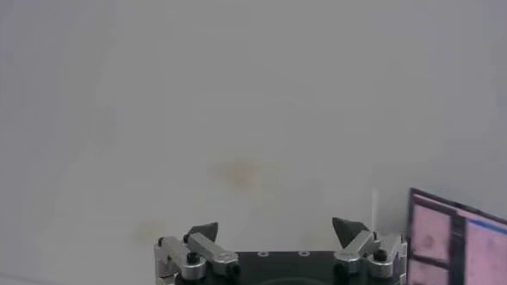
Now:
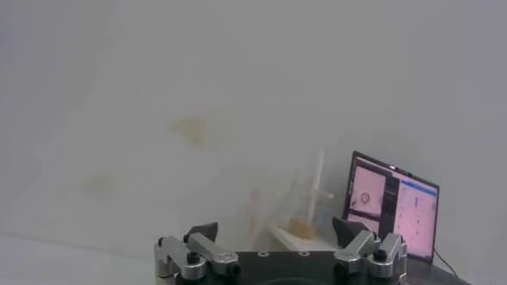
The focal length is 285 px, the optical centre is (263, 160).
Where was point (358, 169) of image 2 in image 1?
[417, 208]
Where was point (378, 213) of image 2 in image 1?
[444, 258]
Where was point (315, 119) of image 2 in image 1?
[364, 154]
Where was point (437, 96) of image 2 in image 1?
[502, 122]
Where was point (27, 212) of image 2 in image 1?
[77, 261]
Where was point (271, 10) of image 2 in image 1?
[313, 46]
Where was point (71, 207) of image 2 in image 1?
[118, 255]
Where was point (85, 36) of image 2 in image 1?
[134, 86]
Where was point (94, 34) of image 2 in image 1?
[142, 84]
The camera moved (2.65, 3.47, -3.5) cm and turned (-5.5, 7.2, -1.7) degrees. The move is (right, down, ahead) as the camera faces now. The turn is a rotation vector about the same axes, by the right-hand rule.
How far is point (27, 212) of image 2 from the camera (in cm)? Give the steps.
Match in image 1: (77, 261)
Lens distortion: small
Without the rotation = (77, 261) rotated by (5.5, -7.2, 1.7) degrees = (25, 233)
Disparity in y = 233 - 212 = 21 px
Pixels from centre = 233 - 160 = 73 px
Depth = (focal length * move down - pixels from centre * move ahead) / disparity = (285 * 3.47 - 73 * (-3.5)) / 21 = (988.95 - (-255.5)) / 21 = 1244.45 / 21 = 59.3 cm
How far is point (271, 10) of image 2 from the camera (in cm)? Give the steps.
Match in image 1: (313, 46)
Lens distortion: small
Without the rotation = (313, 46) rotated by (5.5, -7.2, 1.7) degrees = (282, 16)
Disparity in x = 282 - 271 = 11 px
Pixels from centre = 282 - 263 = 19 px
Depth = (focal length * move right - pixels from centre * move ahead) / disparity = (285 * 2.65 - 19 * (-3.5)) / 11 = (755.25 - (-66.5)) / 11 = 821.75 / 11 = 74.7 cm
